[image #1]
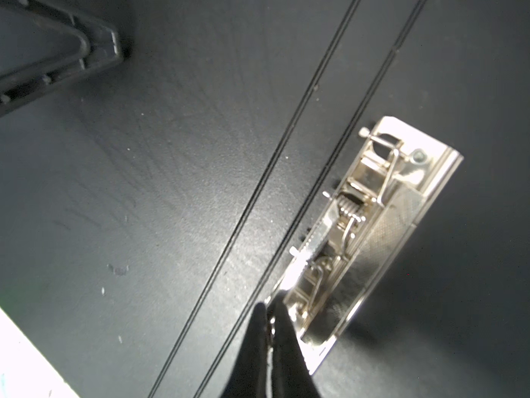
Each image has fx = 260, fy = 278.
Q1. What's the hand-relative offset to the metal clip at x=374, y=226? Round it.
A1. 0.04 m right / 0.03 m up / 0.01 m forward

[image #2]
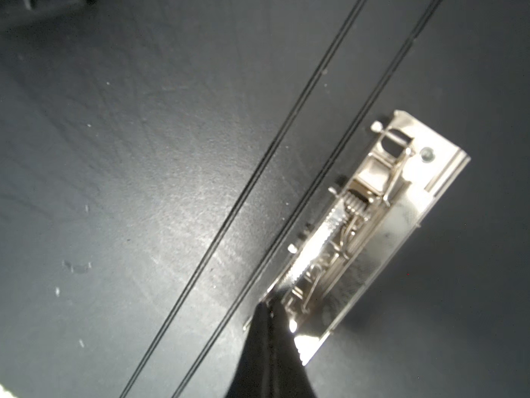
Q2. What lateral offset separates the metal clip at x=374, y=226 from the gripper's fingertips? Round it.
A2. 0.04 m right

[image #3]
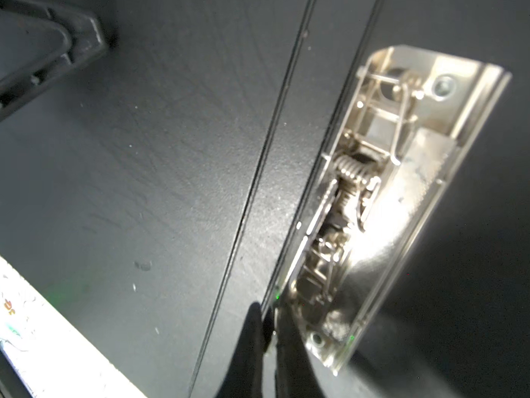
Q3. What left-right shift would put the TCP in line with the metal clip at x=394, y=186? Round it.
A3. 0.04 m right

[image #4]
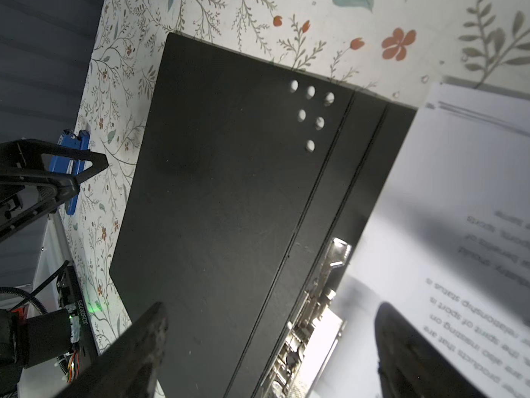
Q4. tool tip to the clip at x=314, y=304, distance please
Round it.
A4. roughly 0.07 m

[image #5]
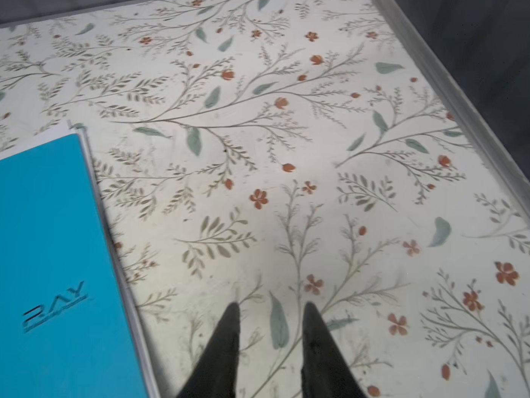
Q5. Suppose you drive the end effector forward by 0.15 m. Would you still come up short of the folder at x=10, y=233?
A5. no

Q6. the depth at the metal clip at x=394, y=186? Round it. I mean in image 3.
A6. roughly 0.08 m

